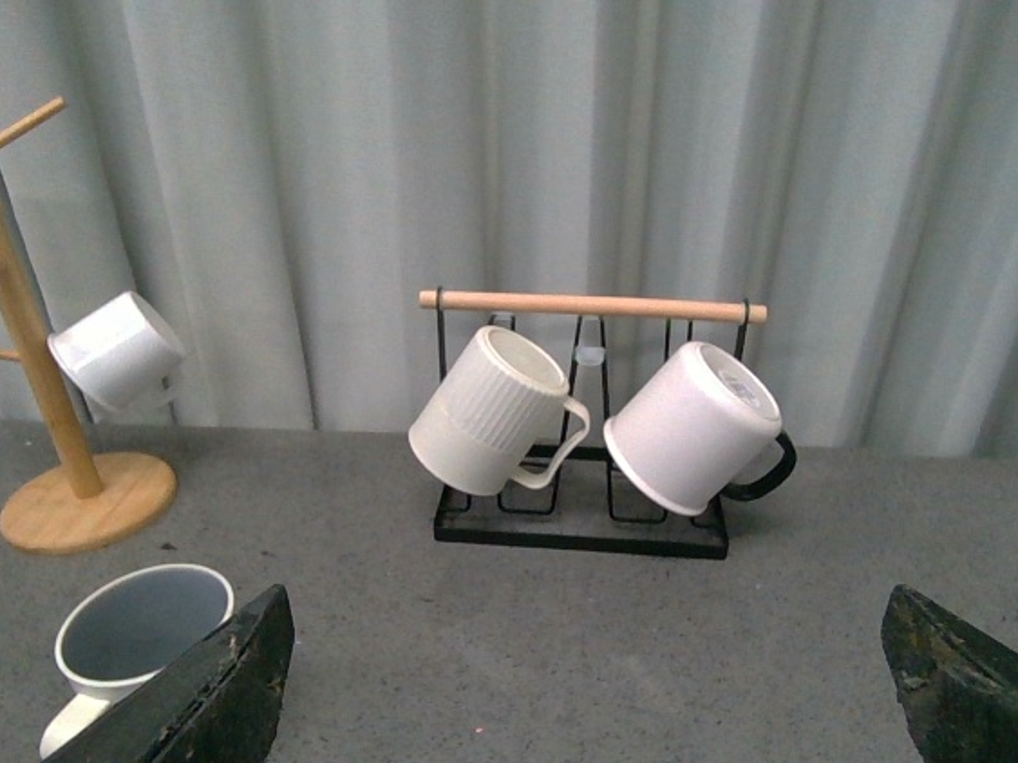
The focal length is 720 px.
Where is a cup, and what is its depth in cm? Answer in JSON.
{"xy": [503, 387], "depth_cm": 47.0}
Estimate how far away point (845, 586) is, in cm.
51.6
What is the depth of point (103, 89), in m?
0.57
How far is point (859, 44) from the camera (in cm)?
53.5
